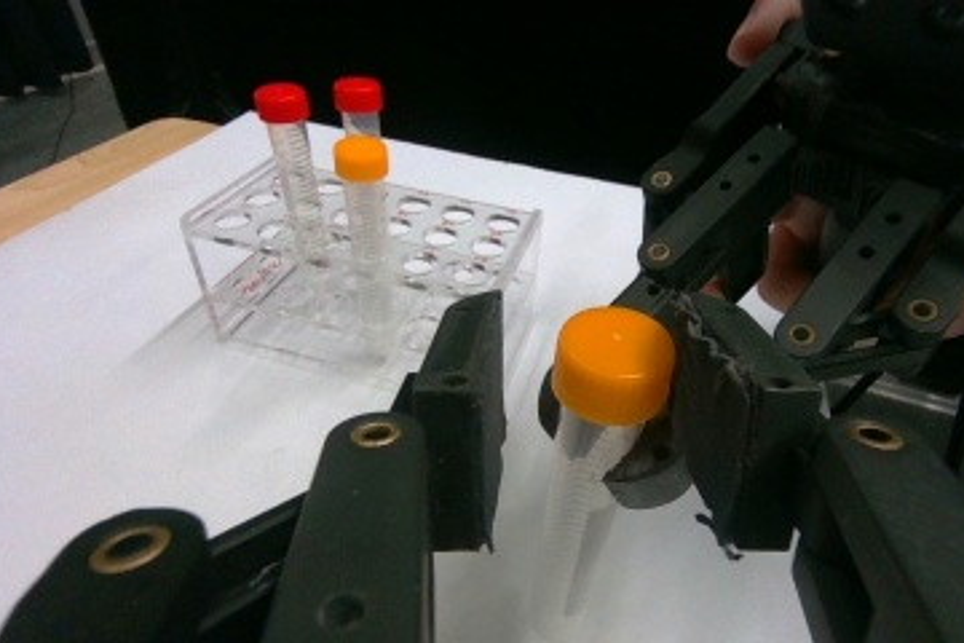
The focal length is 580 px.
Query: After rotating the image 360 degrees, does the orange-capped tube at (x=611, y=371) appear to the left of the orange cap at (x=360, y=151)?
Options: no | yes
Result: no
Query: Supposing the image were spun a quarter turn four times, would the orange cap at (x=360, y=151) lie to the left or right of the orange-capped tube?
Options: right | left
Result: left
